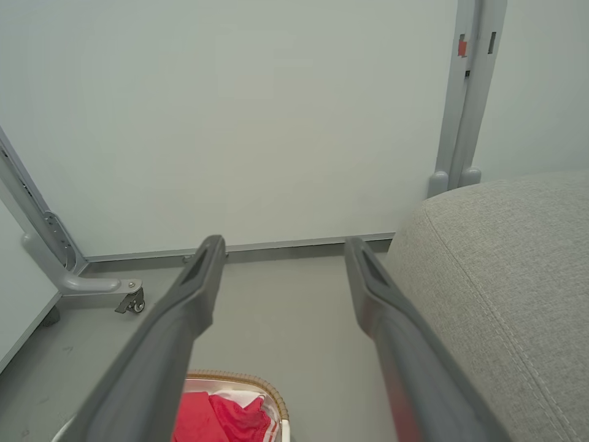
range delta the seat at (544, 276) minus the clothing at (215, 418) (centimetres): -11.3
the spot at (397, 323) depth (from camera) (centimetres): 7.4
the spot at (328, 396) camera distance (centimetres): 52.9
